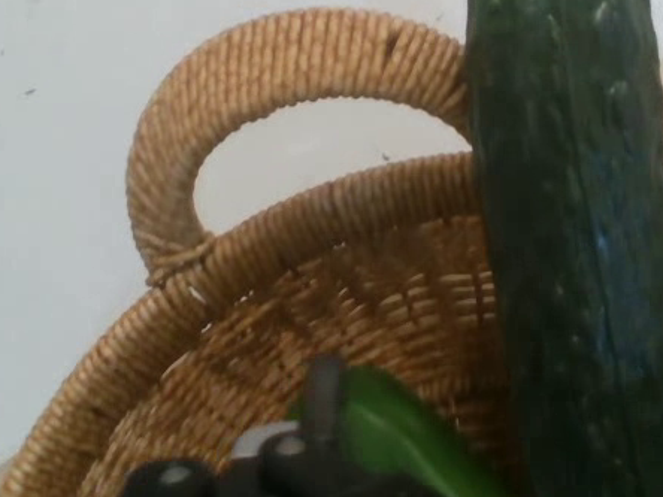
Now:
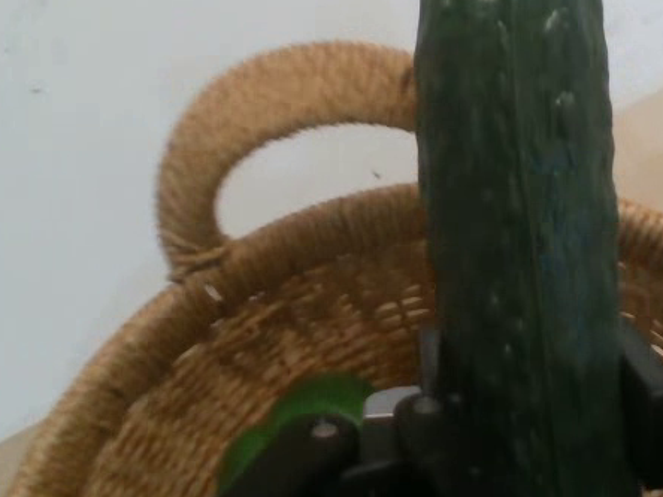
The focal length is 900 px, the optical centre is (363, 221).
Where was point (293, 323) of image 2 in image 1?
[290, 323]
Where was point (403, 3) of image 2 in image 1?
out of view
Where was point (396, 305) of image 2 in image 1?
[401, 296]
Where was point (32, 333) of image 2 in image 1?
[29, 347]
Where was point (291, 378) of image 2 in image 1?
[293, 383]
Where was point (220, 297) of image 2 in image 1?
[205, 300]
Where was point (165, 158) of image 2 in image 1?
[133, 151]
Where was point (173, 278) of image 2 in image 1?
[153, 282]
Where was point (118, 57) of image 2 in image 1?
[108, 52]
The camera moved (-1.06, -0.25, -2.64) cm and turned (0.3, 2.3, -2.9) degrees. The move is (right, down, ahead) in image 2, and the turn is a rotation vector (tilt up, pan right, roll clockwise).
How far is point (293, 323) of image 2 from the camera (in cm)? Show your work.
Same point in image 1: (290, 323)
Lens distortion: small
Without the rotation = (290, 323) rotated by (-0.3, -2.3, 2.9) degrees = (248, 323)
Parallax in x = 248 - 293 = -45 px
Pixels from centre = 248 - 363 = -115 px
Depth = (focal length * move right - pixels from centre * move ahead) / parallax = (900 * (-1.06) - (-115) * (-2.64)) / (-45) = (-954 - 303.6) / (-45) = -1257.6 / (-45) = 27.9 cm
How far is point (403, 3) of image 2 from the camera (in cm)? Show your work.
Same point in image 1: out of view, so can't triangulate
Depth: about 39.4 cm
